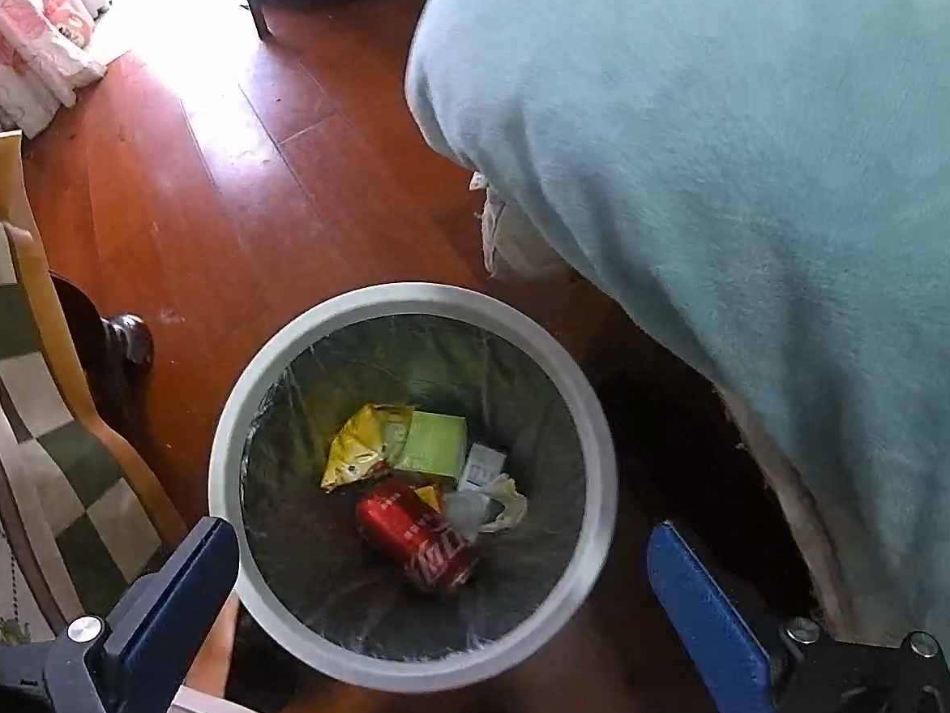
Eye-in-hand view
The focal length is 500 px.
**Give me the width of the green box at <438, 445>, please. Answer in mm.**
approx. 55 millimetres

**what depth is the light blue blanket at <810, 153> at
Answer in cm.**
approx. 5.9 centimetres

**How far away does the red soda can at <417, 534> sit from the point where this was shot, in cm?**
approx. 40.6 centimetres

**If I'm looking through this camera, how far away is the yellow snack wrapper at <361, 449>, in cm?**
approx. 40.2 centimetres

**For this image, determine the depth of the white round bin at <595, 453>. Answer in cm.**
approx. 27.5 centimetres

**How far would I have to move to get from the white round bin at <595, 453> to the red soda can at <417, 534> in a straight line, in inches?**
approx. 7.5 inches

